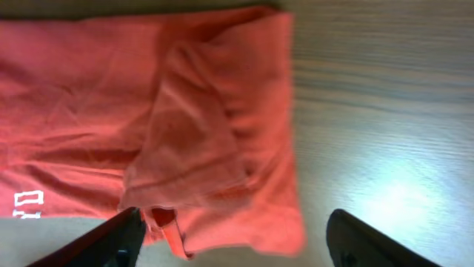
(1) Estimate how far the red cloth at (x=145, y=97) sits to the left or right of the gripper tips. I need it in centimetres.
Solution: 7.0 centimetres to the left
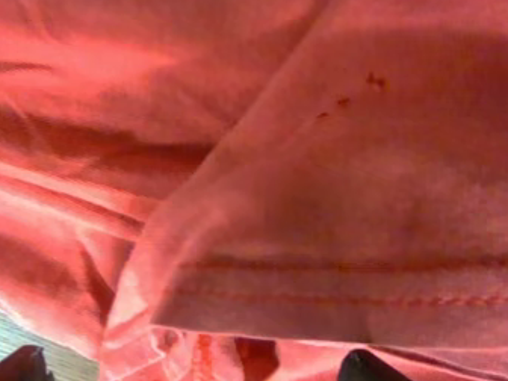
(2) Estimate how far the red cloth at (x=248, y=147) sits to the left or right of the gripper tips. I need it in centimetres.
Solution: 1.3 centimetres to the right
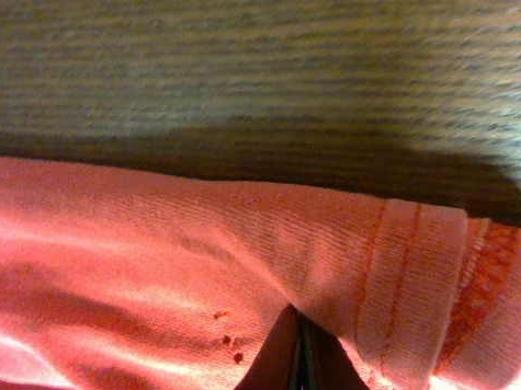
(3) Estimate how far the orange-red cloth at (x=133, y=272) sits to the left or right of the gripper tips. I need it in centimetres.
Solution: 4.6 centimetres to the left
